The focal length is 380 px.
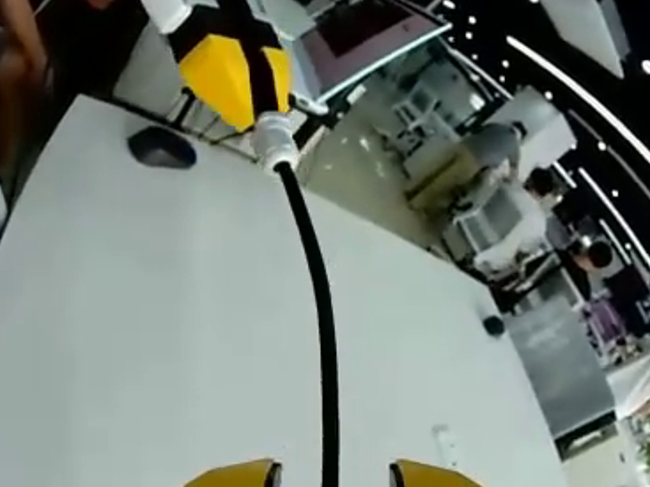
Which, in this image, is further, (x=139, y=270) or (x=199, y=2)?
(x=139, y=270)

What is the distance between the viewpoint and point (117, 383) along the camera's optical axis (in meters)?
0.258

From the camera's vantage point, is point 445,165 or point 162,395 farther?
point 445,165

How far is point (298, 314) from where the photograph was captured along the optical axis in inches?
18.25

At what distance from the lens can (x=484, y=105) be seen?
15.862 ft

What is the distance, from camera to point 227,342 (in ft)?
1.193

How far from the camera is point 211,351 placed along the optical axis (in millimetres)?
343

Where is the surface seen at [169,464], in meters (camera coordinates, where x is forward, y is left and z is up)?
(0.240, 0.125, -0.173)

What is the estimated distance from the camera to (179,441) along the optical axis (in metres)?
0.261

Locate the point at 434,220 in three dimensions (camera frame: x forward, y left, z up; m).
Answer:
(3.657, -1.101, 0.243)

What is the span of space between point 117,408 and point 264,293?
0.767 ft

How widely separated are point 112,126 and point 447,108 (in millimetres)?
5099

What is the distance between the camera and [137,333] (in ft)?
0.983

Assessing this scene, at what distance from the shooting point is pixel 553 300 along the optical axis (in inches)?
42.97

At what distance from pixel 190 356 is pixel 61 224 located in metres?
0.189

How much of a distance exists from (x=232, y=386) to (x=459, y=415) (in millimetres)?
426

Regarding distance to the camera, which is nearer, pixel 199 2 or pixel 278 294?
pixel 199 2
